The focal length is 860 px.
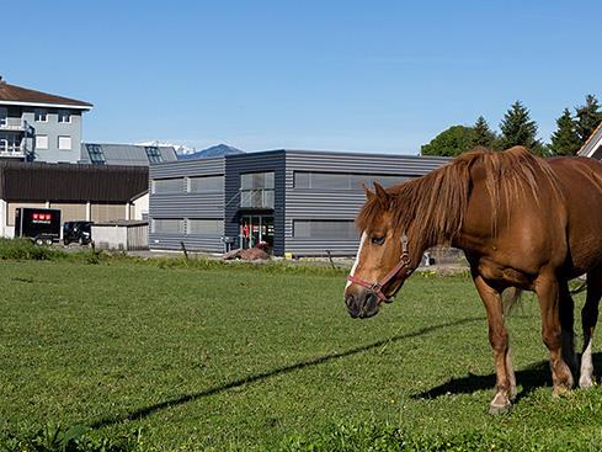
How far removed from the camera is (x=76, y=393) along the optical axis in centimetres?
829

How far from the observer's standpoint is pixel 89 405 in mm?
7653

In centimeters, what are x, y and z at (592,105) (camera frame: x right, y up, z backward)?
(2677, 1107, -7857)

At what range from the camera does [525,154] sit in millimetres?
7192

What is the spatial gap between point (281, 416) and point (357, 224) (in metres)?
1.74

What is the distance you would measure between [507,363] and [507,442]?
1710mm

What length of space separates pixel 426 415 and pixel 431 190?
6.04 feet

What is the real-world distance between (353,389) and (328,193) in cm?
5244

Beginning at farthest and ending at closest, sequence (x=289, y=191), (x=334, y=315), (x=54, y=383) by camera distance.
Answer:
(x=289, y=191), (x=334, y=315), (x=54, y=383)

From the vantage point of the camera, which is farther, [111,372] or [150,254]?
[150,254]

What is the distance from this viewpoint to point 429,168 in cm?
6381

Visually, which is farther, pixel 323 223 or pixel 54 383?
pixel 323 223

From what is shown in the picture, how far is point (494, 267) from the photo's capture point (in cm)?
691

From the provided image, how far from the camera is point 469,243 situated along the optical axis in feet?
22.4

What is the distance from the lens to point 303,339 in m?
12.6

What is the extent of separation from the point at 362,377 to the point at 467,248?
2837 millimetres

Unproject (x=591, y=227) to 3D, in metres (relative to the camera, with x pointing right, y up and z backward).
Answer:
(2.58, -0.01, -7.62)

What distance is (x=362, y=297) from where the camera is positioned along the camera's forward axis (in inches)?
255

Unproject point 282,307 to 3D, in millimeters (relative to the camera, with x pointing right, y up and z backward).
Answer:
(-392, -1726, -18380)

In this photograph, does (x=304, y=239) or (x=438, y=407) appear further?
(x=304, y=239)

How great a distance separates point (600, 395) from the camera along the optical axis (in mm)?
6943

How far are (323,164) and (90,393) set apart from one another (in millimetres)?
53103

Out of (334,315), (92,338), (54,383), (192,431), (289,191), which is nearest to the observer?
(192,431)
